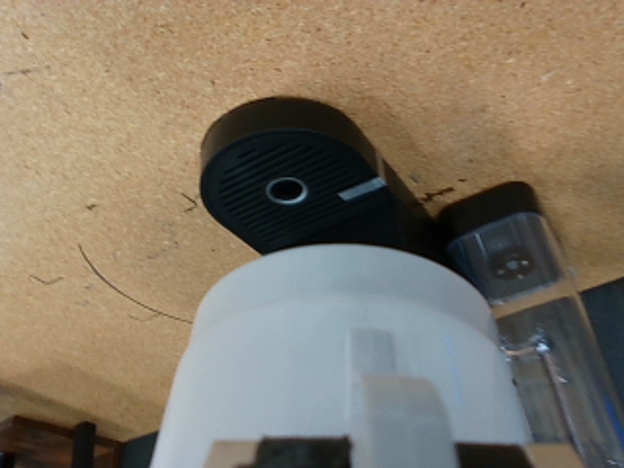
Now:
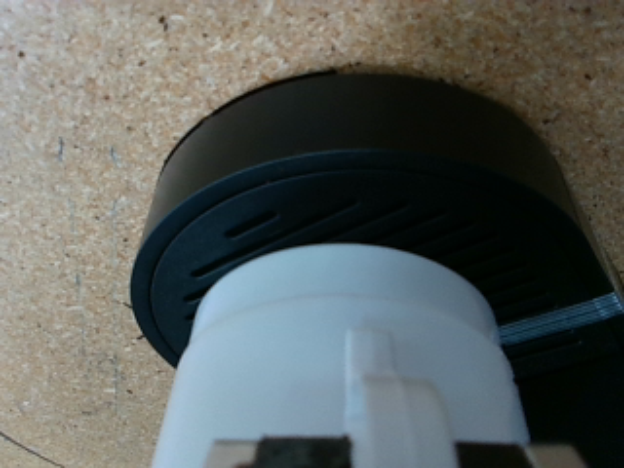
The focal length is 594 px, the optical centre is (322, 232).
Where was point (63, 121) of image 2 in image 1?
[169, 115]
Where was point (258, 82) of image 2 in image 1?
[245, 102]
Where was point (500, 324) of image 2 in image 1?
[340, 191]
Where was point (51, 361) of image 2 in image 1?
[139, 226]
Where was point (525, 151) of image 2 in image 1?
[340, 126]
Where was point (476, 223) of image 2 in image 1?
[324, 152]
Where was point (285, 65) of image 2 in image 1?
[256, 96]
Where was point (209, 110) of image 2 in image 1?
[227, 111]
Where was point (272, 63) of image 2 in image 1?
[251, 95]
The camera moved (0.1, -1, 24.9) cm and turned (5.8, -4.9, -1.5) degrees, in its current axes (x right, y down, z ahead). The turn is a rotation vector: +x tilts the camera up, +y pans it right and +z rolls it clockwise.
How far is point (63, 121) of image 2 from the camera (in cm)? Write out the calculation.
Match in image 1: (169, 115)
Lens distortion: small
With the camera's turn undone = (169, 115) rotated by (-5.8, 4.9, 1.5) degrees = (226, 175)
Shift in x = 226 - 63 = 163 px
Pixels from centre = 226 - 322 = -96 px
Depth = (focal length × move right - pixels from centre × move ahead) / shift = (594 × 0.1 - (-96) × 24.9) / 163 = (59.4 - (-2390.4)) / 163 = 2449.8 / 163 = 15.0 cm
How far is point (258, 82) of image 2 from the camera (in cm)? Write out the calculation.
Match in image 1: (245, 102)
Lens distortion: small
With the camera's turn undone = (245, 102) rotated by (-5.8, 4.9, 1.5) degrees = (300, 163)
Shift in y = 163 - 82 = 81 px
Pixels from centre = 163 - 232 = -69 px
Depth = (focal length × move down - pixels from centre × move ahead) / shift = (594 × (-1) - (-69) × 24.9) / 81 = (-594 - (-1718.1)) / 81 = 1124.1 / 81 = 13.9 cm
